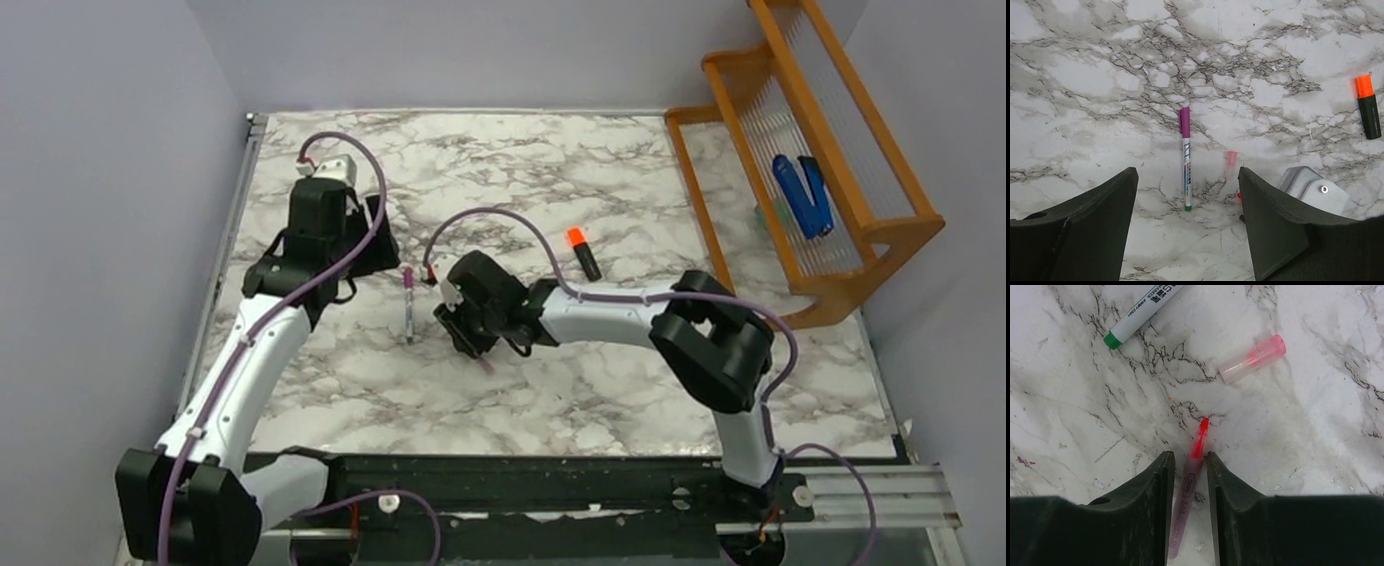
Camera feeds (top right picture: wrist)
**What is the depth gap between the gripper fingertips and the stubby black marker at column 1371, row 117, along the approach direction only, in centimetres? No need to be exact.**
19 centimetres ahead.

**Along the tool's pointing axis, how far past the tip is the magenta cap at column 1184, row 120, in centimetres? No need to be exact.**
About 14 centimetres.

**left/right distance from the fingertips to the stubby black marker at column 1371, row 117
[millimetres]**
Probably 294 millimetres to the right.

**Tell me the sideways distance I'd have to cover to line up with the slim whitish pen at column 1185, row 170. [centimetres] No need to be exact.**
I'd say 1 centimetre to the left.

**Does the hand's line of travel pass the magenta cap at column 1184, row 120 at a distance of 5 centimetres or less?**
No

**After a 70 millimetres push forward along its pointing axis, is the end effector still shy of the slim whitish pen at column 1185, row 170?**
Yes

